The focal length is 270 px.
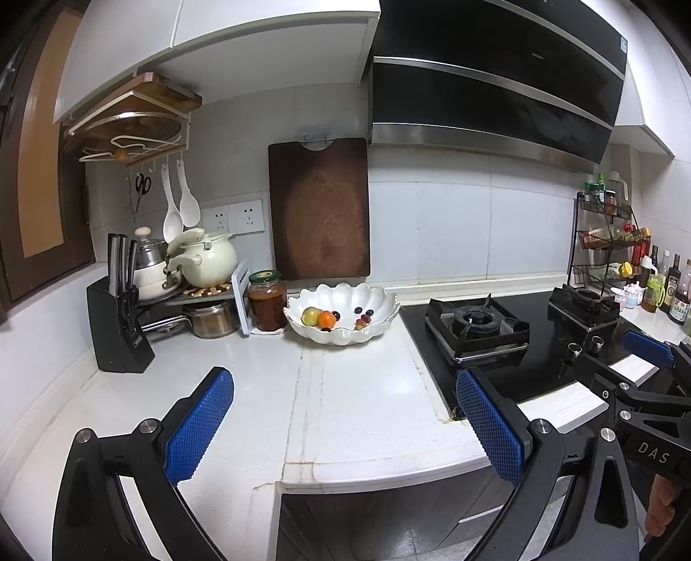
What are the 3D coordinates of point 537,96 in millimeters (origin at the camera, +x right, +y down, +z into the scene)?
(564, -552, 506)

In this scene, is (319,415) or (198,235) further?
(198,235)

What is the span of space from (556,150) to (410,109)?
0.511 m

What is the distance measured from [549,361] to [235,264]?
816 mm

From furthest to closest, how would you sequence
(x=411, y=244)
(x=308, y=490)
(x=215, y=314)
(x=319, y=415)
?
(x=411, y=244)
(x=215, y=314)
(x=319, y=415)
(x=308, y=490)

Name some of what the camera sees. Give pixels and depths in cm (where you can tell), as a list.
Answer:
- white scalloped bowl (383, 316)
- jar (267, 301): 65.4 cm
- wooden cutting board (319, 210): 72.2 cm

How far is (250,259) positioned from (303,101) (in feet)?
1.617

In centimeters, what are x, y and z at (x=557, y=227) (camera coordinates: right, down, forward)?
(81.2, -21.4, 79.5)

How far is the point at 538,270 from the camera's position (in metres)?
0.848

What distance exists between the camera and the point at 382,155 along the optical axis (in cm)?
70.7

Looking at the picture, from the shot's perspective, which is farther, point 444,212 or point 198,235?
point 444,212

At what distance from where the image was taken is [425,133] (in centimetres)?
59.3

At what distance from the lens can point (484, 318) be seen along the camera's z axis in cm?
60.1

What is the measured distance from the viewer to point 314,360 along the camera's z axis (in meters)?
0.564

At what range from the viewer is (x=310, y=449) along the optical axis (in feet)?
1.109

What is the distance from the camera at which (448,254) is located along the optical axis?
0.812 m

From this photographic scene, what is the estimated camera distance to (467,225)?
2.571ft

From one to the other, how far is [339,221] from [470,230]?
417 millimetres
